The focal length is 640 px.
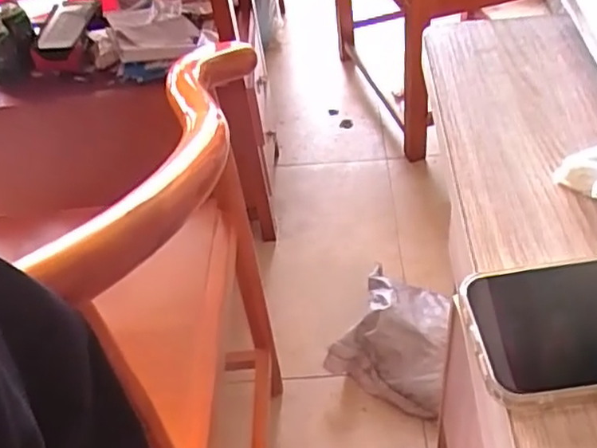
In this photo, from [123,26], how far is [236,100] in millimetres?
298

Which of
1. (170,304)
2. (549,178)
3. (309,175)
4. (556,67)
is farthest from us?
(309,175)

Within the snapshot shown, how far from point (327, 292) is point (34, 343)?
1011 mm

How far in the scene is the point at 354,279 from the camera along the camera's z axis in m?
1.280

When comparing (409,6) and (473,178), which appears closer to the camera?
(473,178)

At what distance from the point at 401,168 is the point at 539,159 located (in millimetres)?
1166

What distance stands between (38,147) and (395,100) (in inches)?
36.38

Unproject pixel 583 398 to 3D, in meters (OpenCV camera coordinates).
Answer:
(0.129, 0.079, 0.283)

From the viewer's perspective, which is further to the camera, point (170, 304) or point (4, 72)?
point (4, 72)

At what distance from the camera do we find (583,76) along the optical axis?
1.543 feet

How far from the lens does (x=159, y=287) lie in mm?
780

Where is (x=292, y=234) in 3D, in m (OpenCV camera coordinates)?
(-0.012, 0.024, 1.406)

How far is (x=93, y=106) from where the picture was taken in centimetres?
119.4

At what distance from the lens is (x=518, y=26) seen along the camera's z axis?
0.518 m

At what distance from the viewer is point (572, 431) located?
0.910ft

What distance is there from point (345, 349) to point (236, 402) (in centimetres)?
22.1

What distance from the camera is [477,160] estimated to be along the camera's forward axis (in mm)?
410

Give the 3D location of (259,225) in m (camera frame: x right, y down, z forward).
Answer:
(-0.082, 0.003, 1.354)

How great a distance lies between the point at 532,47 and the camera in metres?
0.496

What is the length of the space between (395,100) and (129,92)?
80.7cm

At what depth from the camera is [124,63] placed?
1.186 meters

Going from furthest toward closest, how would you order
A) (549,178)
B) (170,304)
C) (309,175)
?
1. (309,175)
2. (170,304)
3. (549,178)
